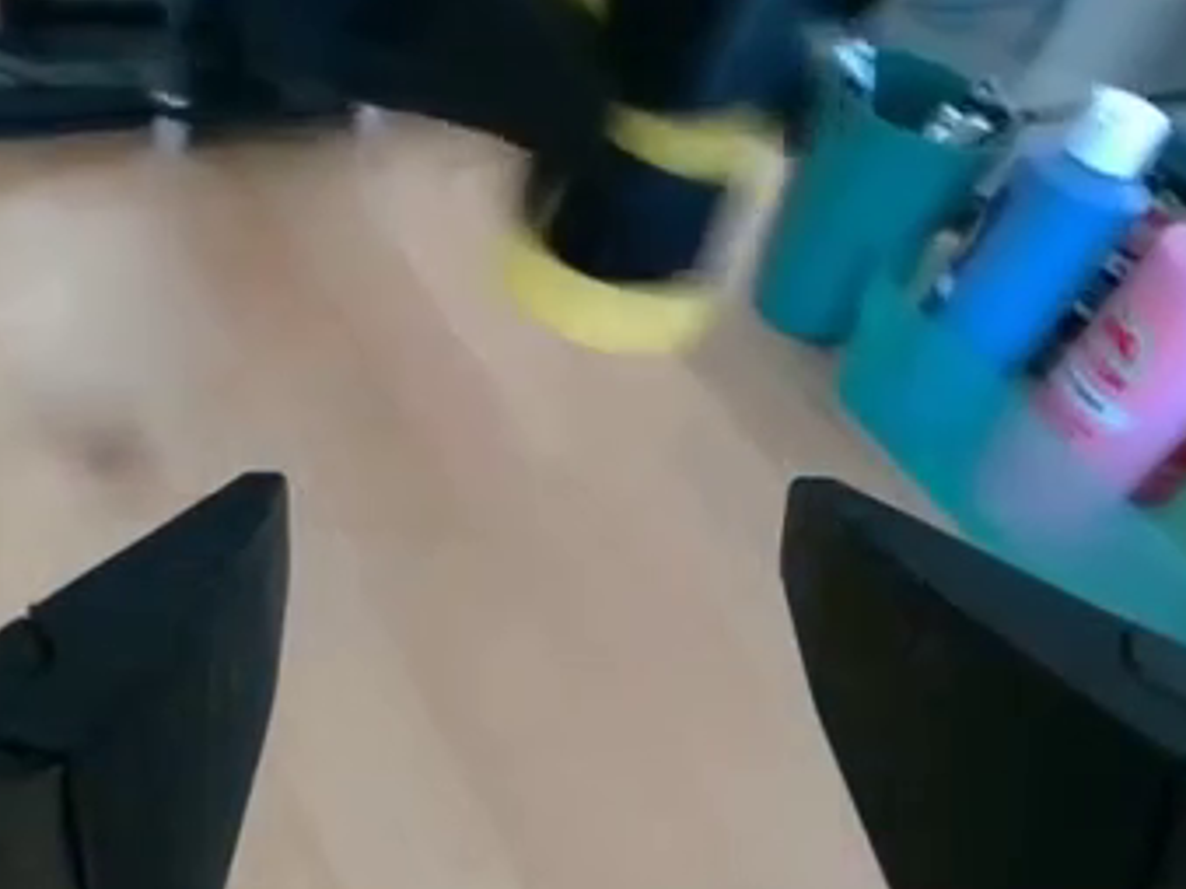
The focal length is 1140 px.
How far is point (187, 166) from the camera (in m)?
0.538
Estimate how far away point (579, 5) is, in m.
0.156
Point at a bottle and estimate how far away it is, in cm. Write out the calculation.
Position in the image: (1072, 197)
Opposite edges: (962, 337), (1146, 103)
Size in the image = sqrt((1146 - 962)**2 + (337 - 103)**2) = 298 px
Physical size ~ 10.8 cm
Distance from the camera = focal length * physical size / size in the image = 1140 * 10.8 / 298 = 41.3 cm
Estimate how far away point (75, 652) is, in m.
0.069
